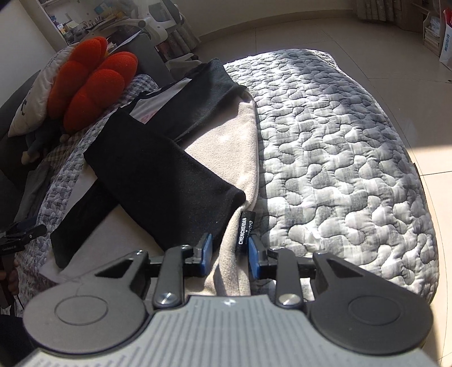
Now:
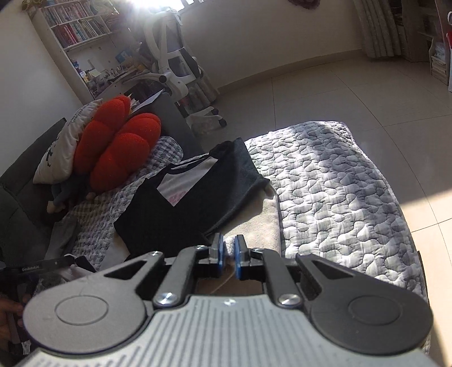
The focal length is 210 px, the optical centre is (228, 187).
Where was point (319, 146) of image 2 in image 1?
[300, 64]
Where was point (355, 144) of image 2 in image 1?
[338, 68]
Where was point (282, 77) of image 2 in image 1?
[266, 27]
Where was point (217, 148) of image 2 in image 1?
[192, 71]
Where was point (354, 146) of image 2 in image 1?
[338, 69]
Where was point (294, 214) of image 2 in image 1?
[273, 117]
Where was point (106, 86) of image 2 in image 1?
[83, 36]
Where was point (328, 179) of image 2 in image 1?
[309, 88]
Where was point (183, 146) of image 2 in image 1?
[159, 84]
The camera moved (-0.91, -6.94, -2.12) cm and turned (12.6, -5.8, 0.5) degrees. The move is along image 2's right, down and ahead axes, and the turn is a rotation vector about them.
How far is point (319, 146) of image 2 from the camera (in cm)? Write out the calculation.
Match in image 1: (300, 64)
Lens distortion: too large to triangulate
Depth ≈ 34.2 cm
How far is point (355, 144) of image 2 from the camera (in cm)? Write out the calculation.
Match in image 1: (338, 68)
Lens distortion: too large to triangulate
Depth ≈ 33.6 cm
